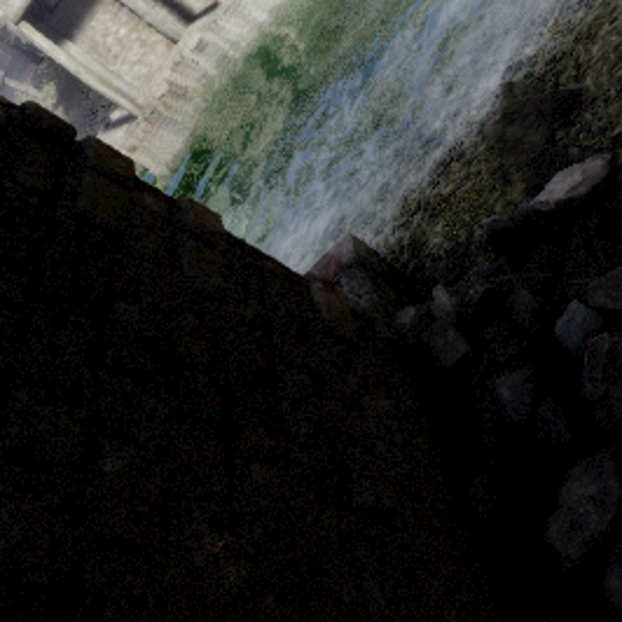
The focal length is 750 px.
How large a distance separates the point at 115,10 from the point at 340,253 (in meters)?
20.4

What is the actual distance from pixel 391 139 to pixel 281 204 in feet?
13.1

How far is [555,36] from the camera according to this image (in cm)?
972

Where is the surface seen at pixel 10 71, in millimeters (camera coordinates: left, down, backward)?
(22199, -18282, -57212)

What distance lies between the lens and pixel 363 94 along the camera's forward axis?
1567 cm

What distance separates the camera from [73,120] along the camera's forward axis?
115 feet

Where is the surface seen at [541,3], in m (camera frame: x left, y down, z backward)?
(-3.54, -4.73, -10.73)

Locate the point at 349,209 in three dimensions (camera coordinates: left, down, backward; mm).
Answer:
(-741, -1883, -13283)

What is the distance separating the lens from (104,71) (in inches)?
1030

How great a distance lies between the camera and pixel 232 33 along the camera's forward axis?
79.1 feet

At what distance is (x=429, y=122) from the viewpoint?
12177 millimetres

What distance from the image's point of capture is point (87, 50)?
25985 mm

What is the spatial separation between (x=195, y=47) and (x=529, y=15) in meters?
16.3

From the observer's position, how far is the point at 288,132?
1843cm

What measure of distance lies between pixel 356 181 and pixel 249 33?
13.1m

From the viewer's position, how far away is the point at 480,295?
21.3 ft
